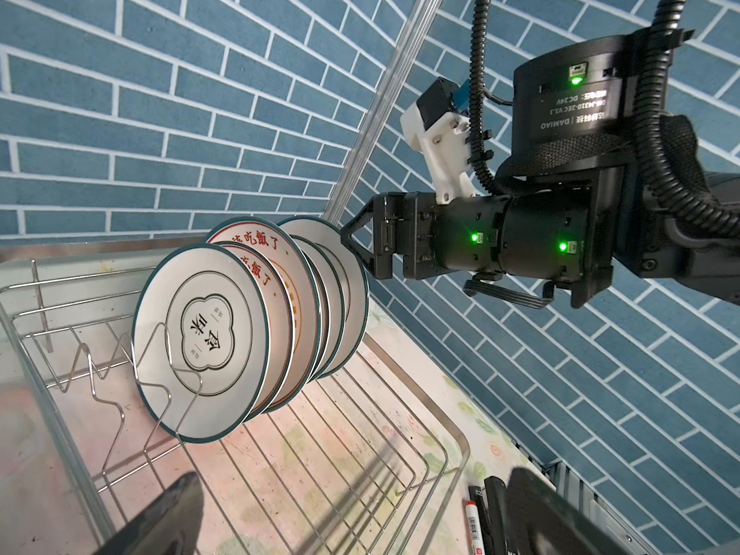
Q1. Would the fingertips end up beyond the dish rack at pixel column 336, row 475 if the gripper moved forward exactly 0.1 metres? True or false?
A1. false

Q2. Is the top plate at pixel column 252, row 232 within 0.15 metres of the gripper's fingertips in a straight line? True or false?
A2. false

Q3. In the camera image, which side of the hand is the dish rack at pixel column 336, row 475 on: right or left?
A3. left

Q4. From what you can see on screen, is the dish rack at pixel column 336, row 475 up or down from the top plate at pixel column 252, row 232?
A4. down

